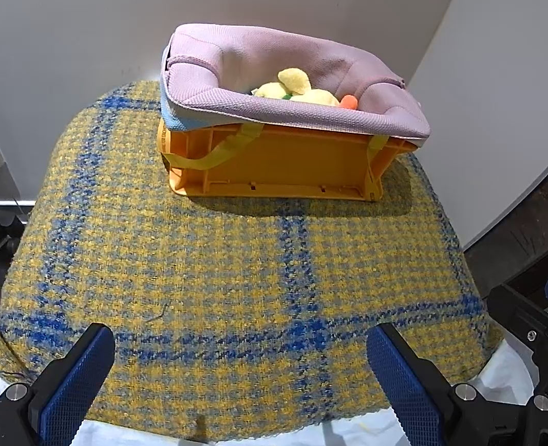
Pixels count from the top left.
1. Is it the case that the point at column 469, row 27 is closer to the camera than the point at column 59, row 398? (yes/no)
no
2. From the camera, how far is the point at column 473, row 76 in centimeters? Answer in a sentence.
By my estimate, the point at column 473, row 76 is 41.8 centimeters from the camera.
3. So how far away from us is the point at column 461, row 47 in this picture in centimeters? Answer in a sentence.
Measured from the camera, the point at column 461, row 47 is 40.0 centimeters away.
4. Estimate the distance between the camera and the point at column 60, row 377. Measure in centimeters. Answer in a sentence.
The distance between the camera and the point at column 60, row 377 comes out to 7.1 centimeters.
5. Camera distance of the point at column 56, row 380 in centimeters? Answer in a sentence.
From where the picture was taken, the point at column 56, row 380 is about 6.9 centimeters away.
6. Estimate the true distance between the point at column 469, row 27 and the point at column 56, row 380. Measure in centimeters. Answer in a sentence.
The actual distance between the point at column 469, row 27 and the point at column 56, row 380 is close to 61.2 centimeters.
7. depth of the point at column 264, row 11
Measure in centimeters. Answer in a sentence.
The depth of the point at column 264, row 11 is 43.0 centimeters.
